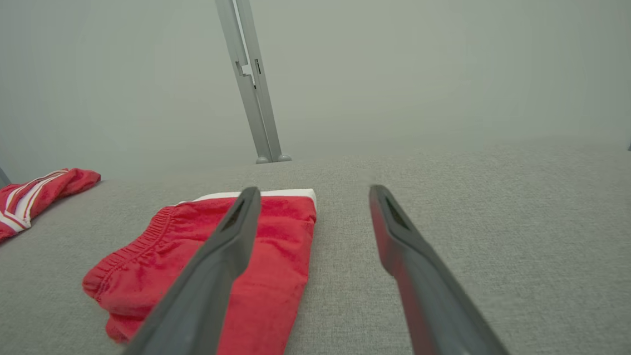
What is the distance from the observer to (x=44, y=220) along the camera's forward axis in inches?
15.38

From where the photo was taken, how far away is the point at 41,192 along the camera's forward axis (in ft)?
1.387

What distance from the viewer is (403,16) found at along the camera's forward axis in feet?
1.940

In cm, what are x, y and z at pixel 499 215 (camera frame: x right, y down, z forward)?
(18.1, 3.8, 27.6)

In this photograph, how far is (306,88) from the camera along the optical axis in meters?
0.684

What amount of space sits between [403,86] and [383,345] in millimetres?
604

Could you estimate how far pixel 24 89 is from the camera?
740 millimetres

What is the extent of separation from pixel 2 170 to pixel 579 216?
5.029 ft

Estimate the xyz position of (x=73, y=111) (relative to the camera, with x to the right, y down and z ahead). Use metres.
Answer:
(-0.719, -0.196, 0.765)

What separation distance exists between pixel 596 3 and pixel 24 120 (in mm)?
1535

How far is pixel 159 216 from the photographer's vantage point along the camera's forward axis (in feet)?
0.841

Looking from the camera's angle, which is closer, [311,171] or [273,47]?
[311,171]

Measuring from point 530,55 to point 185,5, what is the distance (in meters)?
0.787

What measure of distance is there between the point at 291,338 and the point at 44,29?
0.968 meters

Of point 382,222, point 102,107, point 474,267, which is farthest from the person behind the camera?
point 102,107

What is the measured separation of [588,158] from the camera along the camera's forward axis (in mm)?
354

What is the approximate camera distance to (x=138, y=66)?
0.687m

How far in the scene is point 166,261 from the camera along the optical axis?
0.219 metres

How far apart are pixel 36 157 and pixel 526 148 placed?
4.362 feet

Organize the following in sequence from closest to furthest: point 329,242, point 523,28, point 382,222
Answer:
point 382,222 → point 329,242 → point 523,28

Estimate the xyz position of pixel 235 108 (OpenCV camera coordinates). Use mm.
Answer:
(-216, -185, 726)

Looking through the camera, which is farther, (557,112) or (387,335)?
(557,112)

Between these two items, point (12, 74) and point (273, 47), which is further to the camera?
point (12, 74)
